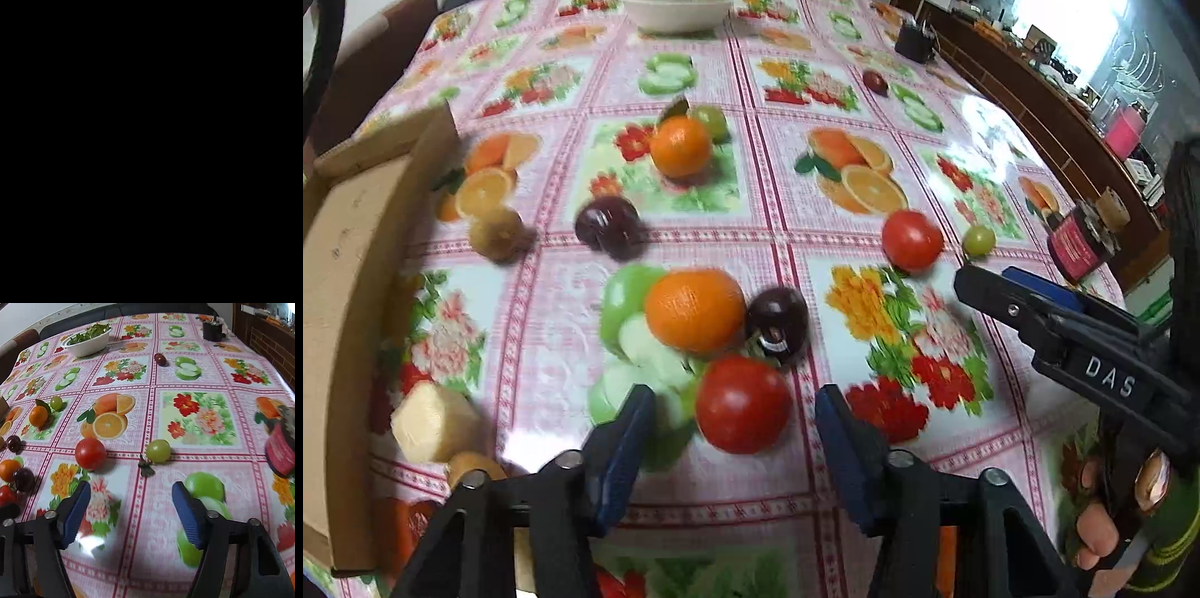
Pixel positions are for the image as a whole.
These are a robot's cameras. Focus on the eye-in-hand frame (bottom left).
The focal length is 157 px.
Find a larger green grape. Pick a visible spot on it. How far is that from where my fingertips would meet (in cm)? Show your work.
Where the fingertips would meet: pixel (132, 486), depth ≈ 12.9 cm
Larger green grape: pixel (158, 451), depth ≈ 14.2 cm
Forward = object depth - fingertip depth = 14.2 - 12.9 = 1.3 cm
Right of the fingertips ≈ 2.4 cm
Down from the fingertips ≈ -2.9 cm
Distance = sqrt(forward^2 + right^2 + down^2) = sqrt(1.3^2 + 2.4^2 + (-2.9)^2) = 4.0 cm
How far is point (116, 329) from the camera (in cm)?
41.6
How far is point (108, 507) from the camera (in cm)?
13.3
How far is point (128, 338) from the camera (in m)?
0.388
